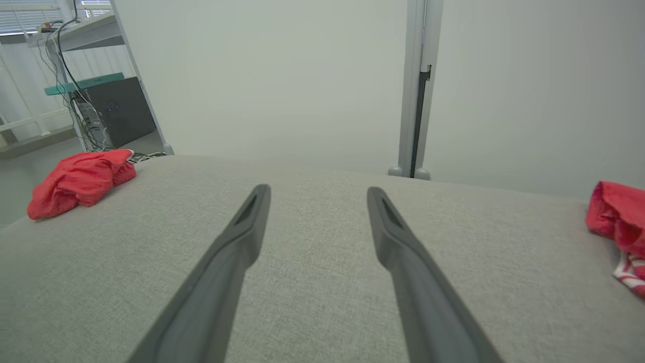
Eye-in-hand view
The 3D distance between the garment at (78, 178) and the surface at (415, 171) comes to 727 mm.
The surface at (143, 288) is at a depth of 240 mm.
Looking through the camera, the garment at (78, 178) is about 391 mm away.
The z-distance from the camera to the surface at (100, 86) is 1915 mm.
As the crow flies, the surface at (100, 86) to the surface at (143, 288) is 2463 mm.
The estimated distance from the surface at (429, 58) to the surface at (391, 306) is 538 mm.
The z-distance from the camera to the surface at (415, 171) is 687 mm.
